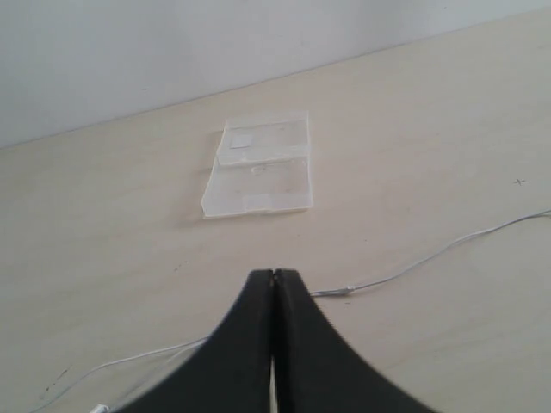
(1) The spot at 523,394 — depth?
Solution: about 9.6 inches
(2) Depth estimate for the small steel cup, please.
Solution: There isn't a small steel cup in this view.
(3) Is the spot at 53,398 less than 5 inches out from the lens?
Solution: nope
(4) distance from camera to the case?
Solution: about 19.2 inches
